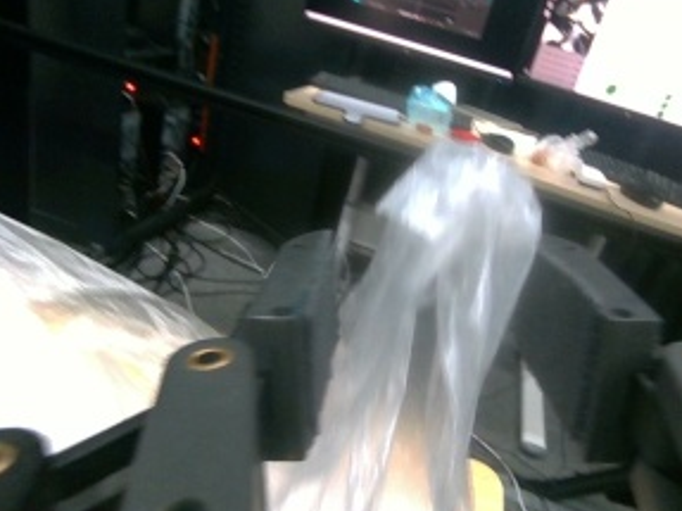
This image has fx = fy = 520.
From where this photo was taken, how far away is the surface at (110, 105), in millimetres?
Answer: ~1459 mm
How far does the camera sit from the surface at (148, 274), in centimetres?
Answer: ~176.7 cm
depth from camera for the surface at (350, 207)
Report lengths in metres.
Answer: ~1.621 m
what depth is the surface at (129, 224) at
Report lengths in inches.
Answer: ~70.0 in
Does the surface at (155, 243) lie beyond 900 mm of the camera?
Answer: yes
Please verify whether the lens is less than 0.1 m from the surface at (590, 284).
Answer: yes
